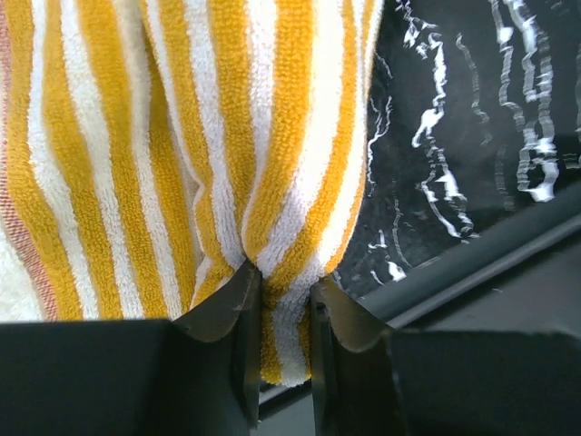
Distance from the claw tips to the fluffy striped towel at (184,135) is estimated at 2.6 inches.
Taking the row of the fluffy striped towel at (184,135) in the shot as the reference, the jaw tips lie below it.
